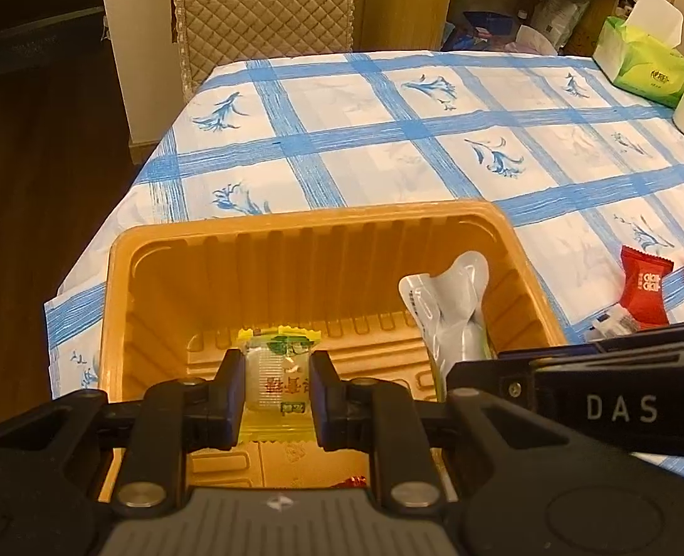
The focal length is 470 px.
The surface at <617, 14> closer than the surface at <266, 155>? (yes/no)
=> no
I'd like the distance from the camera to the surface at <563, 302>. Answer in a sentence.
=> The picture puts the surface at <563, 302> at a depth of 12.2 in.
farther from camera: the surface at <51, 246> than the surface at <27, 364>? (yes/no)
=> yes
